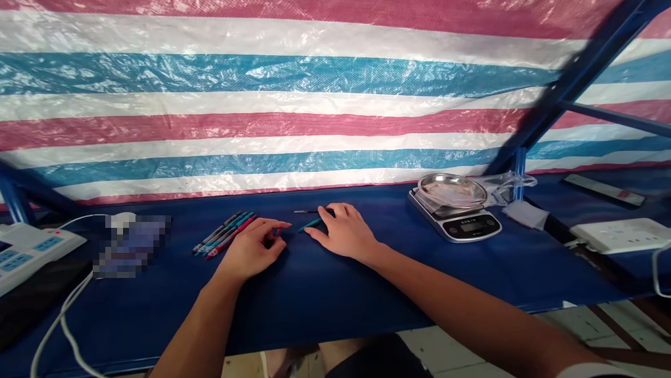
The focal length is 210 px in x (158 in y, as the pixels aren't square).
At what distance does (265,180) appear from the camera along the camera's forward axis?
0.57 metres

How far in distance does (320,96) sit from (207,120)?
0.26m

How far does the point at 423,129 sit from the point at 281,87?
34.1 centimetres

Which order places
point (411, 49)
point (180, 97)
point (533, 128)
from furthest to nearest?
point (533, 128)
point (180, 97)
point (411, 49)

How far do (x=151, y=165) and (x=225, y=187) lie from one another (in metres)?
0.18

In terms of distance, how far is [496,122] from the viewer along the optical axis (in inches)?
17.87

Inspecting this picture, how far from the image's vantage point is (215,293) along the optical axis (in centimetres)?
32.1

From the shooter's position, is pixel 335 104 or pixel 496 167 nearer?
pixel 335 104

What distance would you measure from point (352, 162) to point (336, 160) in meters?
0.04

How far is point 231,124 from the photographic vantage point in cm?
45.2

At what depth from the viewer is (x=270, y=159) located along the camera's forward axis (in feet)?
1.75

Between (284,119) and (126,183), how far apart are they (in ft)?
1.53

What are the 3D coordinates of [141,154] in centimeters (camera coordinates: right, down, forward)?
(-45.8, -10.7, 49.3)

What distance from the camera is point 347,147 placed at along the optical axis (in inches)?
20.52

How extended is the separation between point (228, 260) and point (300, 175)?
12.08 inches

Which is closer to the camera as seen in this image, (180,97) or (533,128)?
(180,97)

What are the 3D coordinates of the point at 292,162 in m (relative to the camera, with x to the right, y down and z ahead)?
(-0.113, -0.095, 0.540)

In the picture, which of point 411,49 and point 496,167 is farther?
point 496,167

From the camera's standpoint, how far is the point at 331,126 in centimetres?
46.4

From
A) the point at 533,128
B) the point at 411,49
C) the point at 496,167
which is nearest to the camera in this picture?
the point at 411,49

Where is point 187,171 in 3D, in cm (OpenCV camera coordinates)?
(-38.2, -6.1, 53.9)

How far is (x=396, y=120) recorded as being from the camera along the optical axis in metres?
0.44

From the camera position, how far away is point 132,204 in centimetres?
58.5
